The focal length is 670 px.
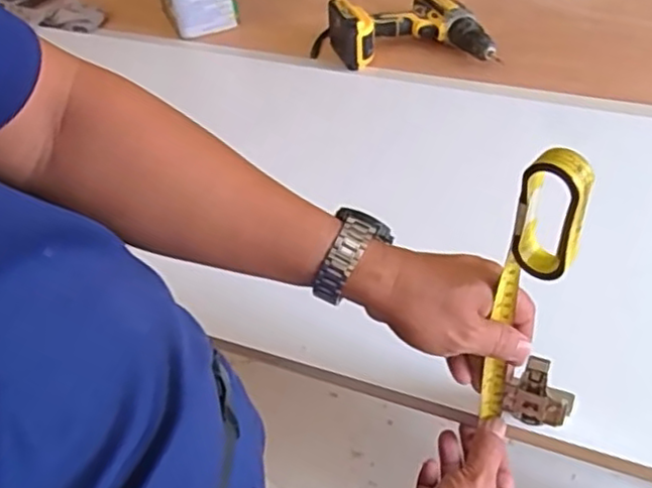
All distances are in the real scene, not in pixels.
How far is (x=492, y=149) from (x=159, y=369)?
0.648 metres

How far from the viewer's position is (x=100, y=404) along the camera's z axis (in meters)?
0.302

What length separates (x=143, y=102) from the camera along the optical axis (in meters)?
0.406

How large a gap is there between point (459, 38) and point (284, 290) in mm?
521

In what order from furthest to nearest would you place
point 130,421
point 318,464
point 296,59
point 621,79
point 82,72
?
point 318,464 > point 296,59 > point 621,79 > point 82,72 > point 130,421

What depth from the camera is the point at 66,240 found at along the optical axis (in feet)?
1.099

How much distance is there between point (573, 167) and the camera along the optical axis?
1.138ft

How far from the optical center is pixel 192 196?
0.410 meters

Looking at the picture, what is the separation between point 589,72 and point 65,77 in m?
0.741

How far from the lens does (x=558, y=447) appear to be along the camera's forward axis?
515 mm

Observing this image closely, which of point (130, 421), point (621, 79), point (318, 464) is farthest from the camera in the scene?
point (318, 464)

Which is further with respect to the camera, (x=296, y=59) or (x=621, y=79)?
(x=296, y=59)

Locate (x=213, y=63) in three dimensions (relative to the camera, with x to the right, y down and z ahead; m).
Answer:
(-0.172, -0.281, 1.040)

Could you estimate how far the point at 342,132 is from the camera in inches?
39.35

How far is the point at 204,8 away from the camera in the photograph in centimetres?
109.4

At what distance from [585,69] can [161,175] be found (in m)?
0.717

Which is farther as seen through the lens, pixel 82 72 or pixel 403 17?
pixel 403 17

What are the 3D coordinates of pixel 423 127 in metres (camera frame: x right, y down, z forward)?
(0.138, -0.165, 0.933)

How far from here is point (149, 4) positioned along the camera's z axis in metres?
1.282

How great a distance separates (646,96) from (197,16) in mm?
704

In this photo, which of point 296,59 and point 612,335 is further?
point 296,59

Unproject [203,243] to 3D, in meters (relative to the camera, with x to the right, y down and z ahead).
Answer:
(-0.075, -0.001, 0.425)

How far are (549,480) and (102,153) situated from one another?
1.200m
